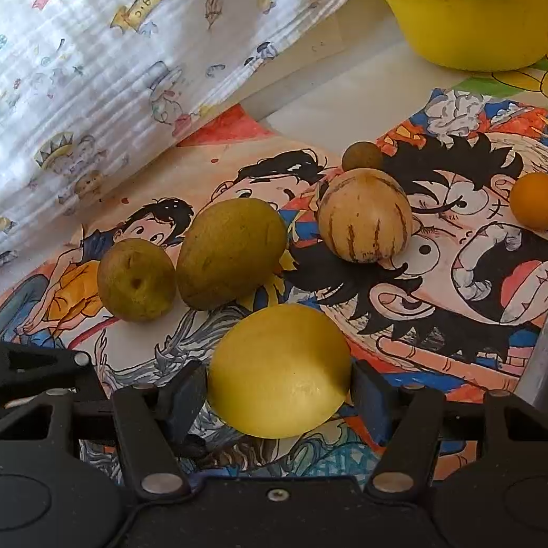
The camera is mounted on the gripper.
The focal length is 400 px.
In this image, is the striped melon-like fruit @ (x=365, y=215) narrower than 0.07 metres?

yes

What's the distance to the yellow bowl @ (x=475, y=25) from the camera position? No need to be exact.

0.26 metres

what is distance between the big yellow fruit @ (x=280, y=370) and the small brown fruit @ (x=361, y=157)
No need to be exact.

0.18 metres

